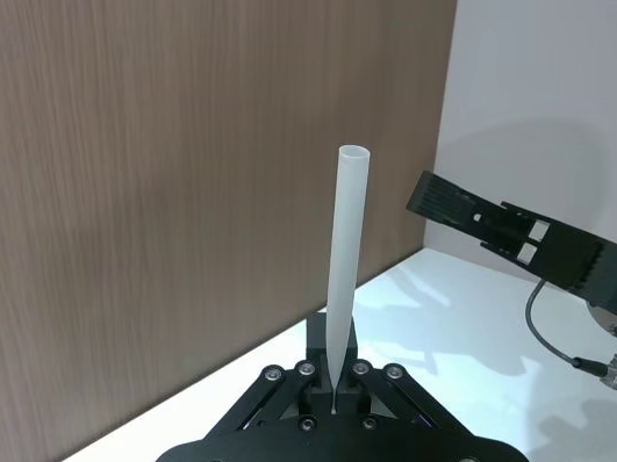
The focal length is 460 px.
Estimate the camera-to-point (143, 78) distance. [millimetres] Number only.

350

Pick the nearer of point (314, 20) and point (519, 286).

point (314, 20)

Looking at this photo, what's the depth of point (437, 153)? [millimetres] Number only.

778

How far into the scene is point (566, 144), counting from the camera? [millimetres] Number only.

642

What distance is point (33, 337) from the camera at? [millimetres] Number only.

342

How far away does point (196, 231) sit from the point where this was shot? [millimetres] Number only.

435

